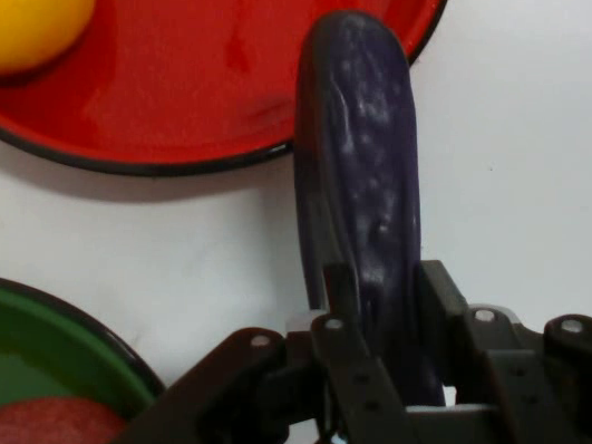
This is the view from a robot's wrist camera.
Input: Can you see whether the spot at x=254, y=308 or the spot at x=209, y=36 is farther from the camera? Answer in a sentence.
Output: I think the spot at x=209, y=36.
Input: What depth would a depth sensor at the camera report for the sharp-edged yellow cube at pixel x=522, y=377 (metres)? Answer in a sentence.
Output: I don't see the sharp-edged yellow cube anywhere in the frame.
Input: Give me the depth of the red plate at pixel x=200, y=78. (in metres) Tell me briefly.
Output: About 0.30m from the camera.
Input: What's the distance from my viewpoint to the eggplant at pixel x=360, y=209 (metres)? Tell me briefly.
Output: 0.20m from the camera.
